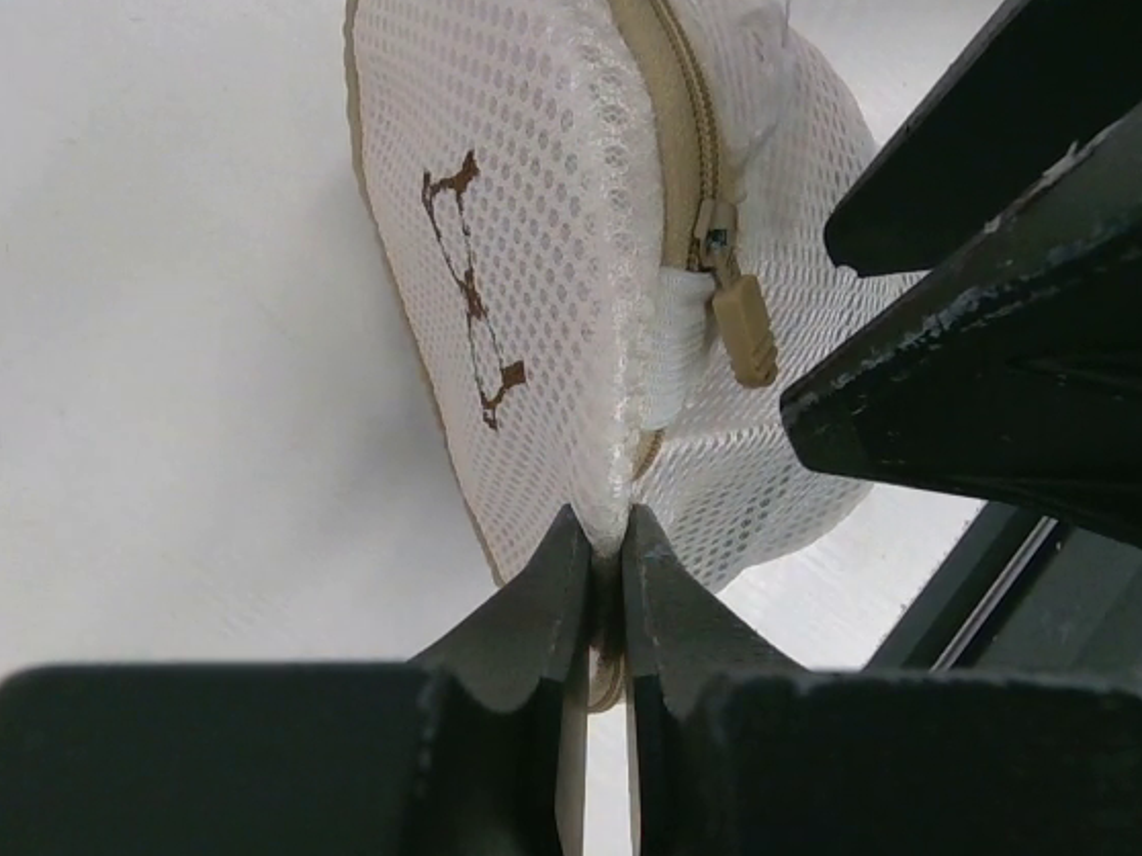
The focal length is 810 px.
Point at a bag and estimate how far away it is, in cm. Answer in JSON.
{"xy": [604, 148], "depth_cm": 11.0}
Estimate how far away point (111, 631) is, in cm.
28.2
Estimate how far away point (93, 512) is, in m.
0.279
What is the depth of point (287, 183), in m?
0.286
